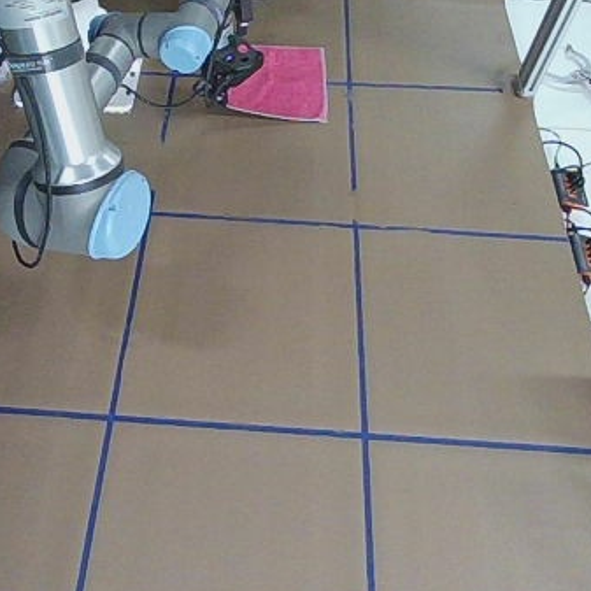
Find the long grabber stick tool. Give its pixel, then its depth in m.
(586, 72), 1.621 m
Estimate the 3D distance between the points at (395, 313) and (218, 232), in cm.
35.5
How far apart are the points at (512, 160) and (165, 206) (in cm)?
71.7
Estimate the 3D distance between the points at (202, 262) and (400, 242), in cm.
37.3
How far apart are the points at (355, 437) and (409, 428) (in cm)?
8.8
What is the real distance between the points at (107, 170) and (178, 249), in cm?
42.2
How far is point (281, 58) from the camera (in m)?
1.51
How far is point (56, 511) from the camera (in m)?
0.94
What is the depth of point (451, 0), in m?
1.63
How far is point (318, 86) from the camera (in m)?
1.45
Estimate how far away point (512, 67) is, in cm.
148.4
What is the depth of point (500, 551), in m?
0.91
